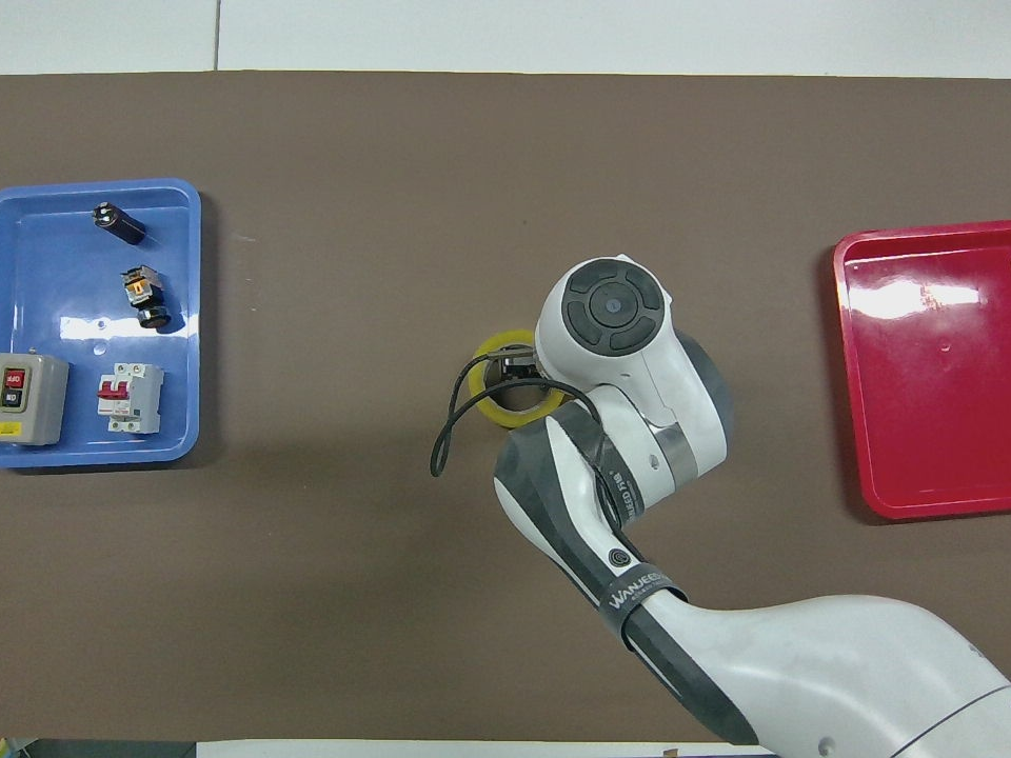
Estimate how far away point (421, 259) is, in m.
0.876
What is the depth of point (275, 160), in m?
0.886
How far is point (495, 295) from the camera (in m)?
0.869
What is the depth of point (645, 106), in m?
0.891
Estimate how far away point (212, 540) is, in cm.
83.7
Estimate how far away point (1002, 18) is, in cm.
91.2
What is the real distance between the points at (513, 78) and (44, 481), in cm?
73.9
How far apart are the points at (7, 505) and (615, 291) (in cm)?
77.8
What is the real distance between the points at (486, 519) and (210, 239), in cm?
47.4
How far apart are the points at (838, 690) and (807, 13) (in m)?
0.859
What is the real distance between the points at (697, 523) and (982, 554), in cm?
33.2
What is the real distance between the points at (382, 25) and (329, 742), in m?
0.866
